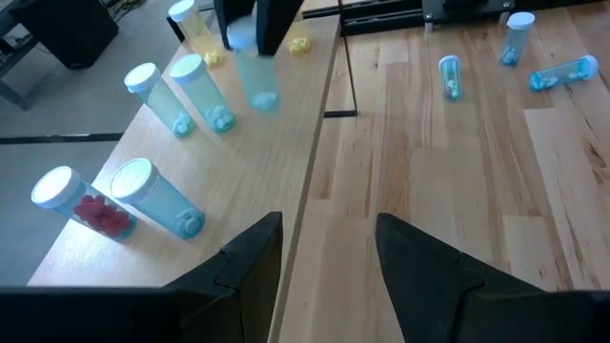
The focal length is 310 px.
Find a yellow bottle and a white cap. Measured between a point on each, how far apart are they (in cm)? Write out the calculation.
Yellow bottle: pixel (202, 43), depth ≈ 30.7 cm
White cap: pixel (55, 187), depth ≈ 18.1 cm
Difference across the image ≈ 14.5 cm
Depth difference = 30.7 - 18.1 = 12.6 cm
Straight-line distance = sqrt(difference across the image^2 + depth difference^2) = sqrt(14.5^2 + 12.6^2) = 19.2 cm
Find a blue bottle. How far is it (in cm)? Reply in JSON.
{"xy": [577, 70], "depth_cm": 36.6}
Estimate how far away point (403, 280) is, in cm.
8.4
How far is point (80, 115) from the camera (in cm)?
225.9
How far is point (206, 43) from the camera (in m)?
0.310
